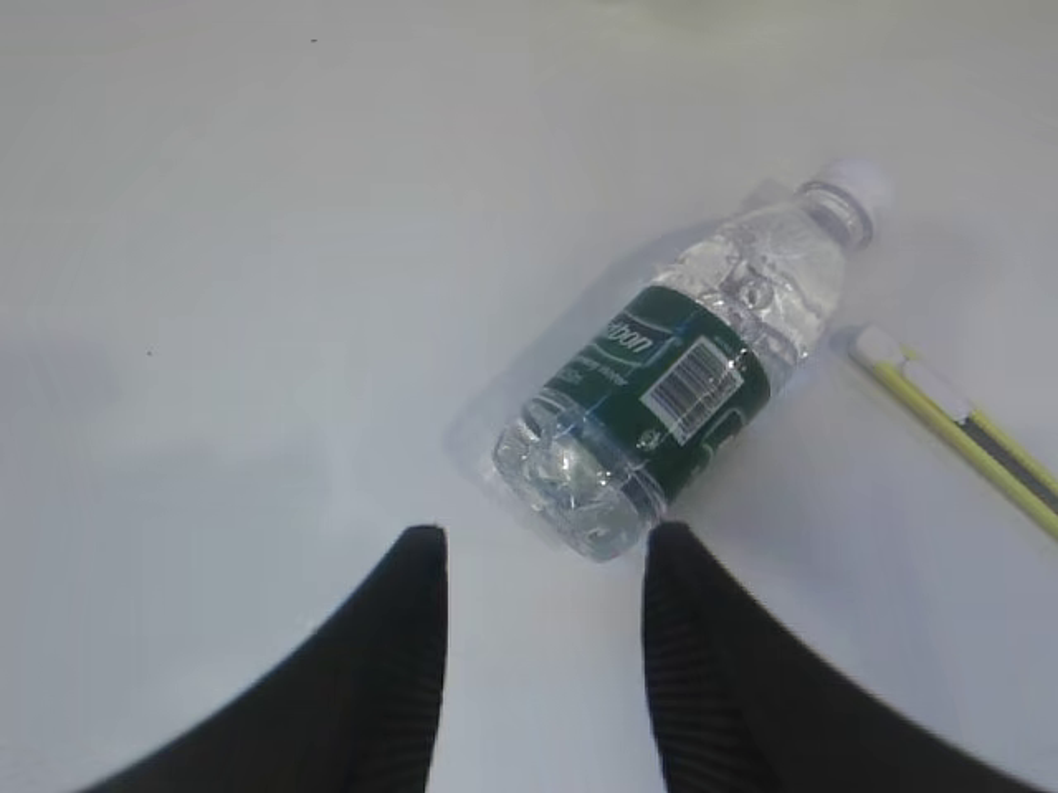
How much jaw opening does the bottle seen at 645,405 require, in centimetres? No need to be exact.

6 cm.

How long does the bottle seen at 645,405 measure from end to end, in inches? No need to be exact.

7 in.

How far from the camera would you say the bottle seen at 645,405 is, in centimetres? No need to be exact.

26 cm.

